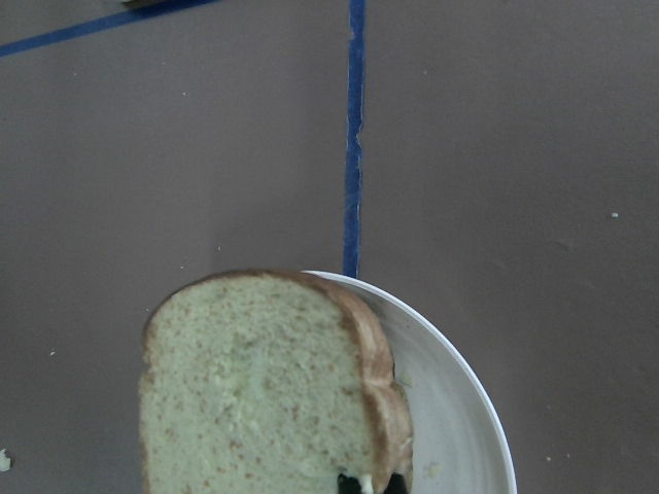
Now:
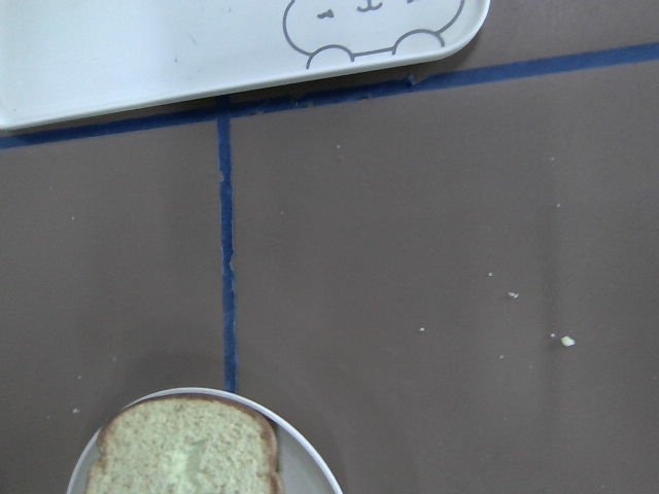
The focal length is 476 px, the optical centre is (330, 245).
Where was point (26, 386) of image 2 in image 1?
[128, 276]
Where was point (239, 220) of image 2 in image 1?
[371, 85]
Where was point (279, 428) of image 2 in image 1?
[412, 325]
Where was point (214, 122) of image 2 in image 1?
out of view
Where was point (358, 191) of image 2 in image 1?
[530, 38]
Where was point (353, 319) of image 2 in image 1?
[513, 201]
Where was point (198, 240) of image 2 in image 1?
[320, 111]
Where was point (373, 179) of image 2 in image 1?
[551, 20]
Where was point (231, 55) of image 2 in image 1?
out of view
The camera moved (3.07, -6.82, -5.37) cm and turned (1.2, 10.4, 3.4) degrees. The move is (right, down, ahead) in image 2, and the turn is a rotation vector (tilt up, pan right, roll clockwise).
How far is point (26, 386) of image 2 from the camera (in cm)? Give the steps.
In image 1: (128, 276)
Lens distortion: small
Without the rotation = (128, 276) rotated by (-1.2, -10.4, -3.4) degrees = (19, 306)
Disparity in y = 306 − 386 = -80 px
Pixels from centre = 306 − 245 = 61 px
Depth = (focal length × move down − pixels from centre × move ahead) / disparity = (476 × (-6.82) − 61 × (-5.37)) / (-80) = (-3246.32 − (-327.57)) / (-80) = -2918.75 / (-80) = 36.5 cm
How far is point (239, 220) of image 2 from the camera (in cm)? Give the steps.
In image 1: (371, 85)
Lens distortion: small
Without the rotation = (371, 85) rotated by (-1.2, -10.4, -3.4) degrees = (275, 96)
Disparity in y = 96 − 220 = -124 px
Pixels from centre = 96 − 245 = -149 px
Depth = (focal length × move down − pixels from centre × move ahead) / disparity = (476 × (-6.82) − (-149) × (-5.37)) / (-124) = (-3246.32 − 800.13) / (-124) = -4046.45 / (-124) = 32.6 cm
